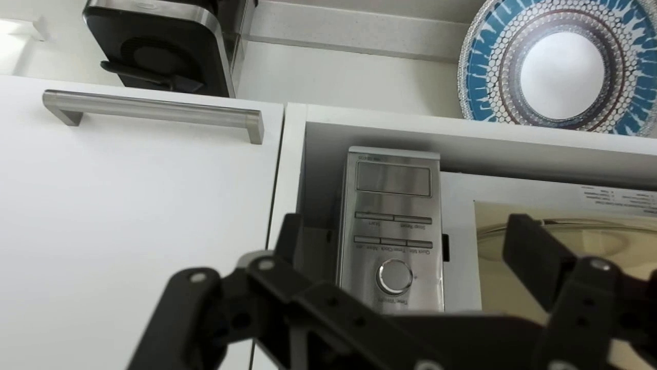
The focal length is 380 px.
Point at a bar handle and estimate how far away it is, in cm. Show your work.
Location: (154, 110)
Edges: (44, 105), (263, 127)
Apparent size = √((263 − 44)² + (127 − 105)²) = 220 px
Real size ≈ 17.9 cm
Depth = focal length × real size ÷ apparent size = 380 × 17.9 ÷ 220 = 30.9 cm
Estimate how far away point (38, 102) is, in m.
0.336
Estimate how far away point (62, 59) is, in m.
0.755
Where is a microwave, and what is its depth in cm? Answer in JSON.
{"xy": [459, 266], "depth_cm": 34.7}
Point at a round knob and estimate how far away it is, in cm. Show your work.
Location: (394, 276)
Edges: (376, 277), (412, 277)
Apparent size = 412 − 376 = 36 px
Real size ≈ 2.9 cm
Depth = focal length × real size ÷ apparent size = 380 × 2.9 ÷ 36 = 30.6 cm
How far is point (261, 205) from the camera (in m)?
0.319
